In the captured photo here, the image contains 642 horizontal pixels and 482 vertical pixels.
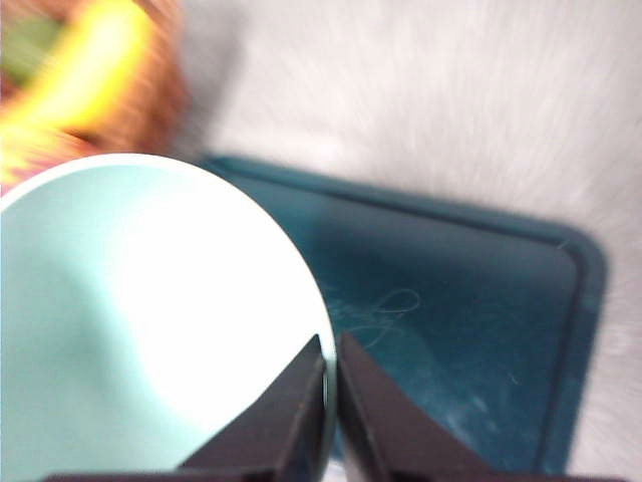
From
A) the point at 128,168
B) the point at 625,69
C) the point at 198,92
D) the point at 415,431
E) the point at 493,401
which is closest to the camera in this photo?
the point at 415,431

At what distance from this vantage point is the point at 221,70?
0.34m

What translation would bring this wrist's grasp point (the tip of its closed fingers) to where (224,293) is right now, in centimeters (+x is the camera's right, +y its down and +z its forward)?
(-4.0, -0.9, 4.5)

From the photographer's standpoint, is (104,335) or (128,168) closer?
(128,168)

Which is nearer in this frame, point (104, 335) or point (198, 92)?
point (104, 335)

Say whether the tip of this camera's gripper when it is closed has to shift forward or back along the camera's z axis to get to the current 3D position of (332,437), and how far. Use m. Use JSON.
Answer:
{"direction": "back", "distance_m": 0.019}

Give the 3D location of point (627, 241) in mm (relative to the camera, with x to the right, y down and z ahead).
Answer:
(153, 1, 233)

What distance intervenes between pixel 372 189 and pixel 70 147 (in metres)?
0.18

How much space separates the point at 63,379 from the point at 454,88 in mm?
254

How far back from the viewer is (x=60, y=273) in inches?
6.22

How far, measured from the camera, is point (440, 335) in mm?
243

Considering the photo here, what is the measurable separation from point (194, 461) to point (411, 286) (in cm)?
19.7

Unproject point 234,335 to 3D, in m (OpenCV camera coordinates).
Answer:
(-0.035, 0.036, 0.167)

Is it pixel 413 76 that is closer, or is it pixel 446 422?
pixel 446 422

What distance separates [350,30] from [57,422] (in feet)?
0.92

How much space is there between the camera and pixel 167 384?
17.0 centimetres

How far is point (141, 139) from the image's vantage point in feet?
1.01

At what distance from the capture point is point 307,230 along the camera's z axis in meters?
0.28

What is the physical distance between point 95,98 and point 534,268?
0.26 meters

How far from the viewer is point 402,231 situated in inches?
10.36

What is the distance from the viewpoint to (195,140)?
32.6 cm

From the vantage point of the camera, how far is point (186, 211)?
0.15 meters

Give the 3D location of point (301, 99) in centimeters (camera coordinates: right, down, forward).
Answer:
(-1.9, -9.6, 31.0)

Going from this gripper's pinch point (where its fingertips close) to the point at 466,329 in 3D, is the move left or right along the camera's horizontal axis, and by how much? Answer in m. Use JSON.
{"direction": "right", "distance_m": 0.072}

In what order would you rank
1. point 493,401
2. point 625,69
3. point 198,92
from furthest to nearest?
point 198,92 → point 625,69 → point 493,401

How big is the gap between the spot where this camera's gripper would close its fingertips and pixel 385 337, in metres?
0.13

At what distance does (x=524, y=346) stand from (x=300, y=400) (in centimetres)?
17.9
